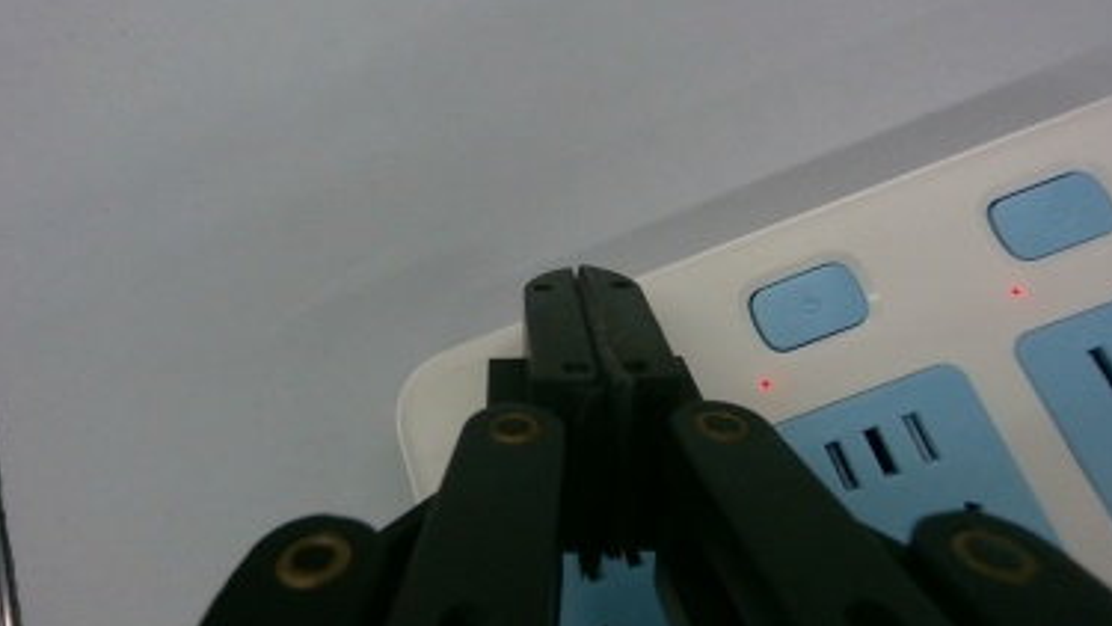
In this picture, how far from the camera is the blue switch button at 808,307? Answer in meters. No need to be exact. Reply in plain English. The depth of the blue switch button at 808,307 is 0.11m.
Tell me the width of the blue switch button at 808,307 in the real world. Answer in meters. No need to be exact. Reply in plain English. Side to side, the width of the blue switch button at 808,307 is about 0.01m.
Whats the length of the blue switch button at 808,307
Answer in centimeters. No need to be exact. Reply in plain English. Tip to tip, the blue switch button at 808,307 measures about 2cm.
